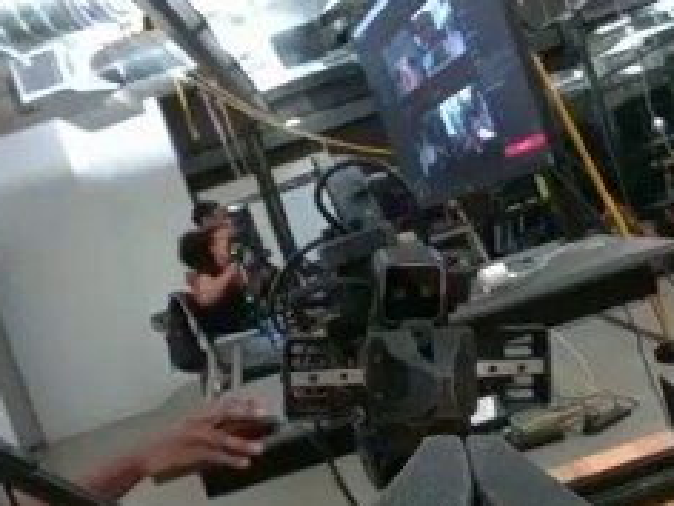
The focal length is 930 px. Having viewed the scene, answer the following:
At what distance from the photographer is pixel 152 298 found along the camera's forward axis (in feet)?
16.930

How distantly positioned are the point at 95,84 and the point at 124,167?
0.484 m

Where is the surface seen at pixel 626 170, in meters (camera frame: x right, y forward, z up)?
(1.631, 5.141, 0.461)

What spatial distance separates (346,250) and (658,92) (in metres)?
4.881

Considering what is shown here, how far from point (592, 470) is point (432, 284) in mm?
293

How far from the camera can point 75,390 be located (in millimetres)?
5122

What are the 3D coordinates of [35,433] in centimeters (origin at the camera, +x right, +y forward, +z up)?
(-163.7, 510.1, -98.8)

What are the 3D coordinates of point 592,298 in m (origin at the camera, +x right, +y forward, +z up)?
(0.341, 1.214, -0.061)

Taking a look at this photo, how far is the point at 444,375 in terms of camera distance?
1.846ft

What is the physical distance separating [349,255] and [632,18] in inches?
193.95

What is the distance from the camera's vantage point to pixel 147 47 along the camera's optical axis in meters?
5.256

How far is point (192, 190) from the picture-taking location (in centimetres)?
516.2

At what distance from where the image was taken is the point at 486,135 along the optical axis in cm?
135.3

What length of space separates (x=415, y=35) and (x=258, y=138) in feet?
11.830

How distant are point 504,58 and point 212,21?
4.026 m

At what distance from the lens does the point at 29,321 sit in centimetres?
515.1

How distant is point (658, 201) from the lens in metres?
5.125

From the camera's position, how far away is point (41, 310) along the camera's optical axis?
16.912 ft
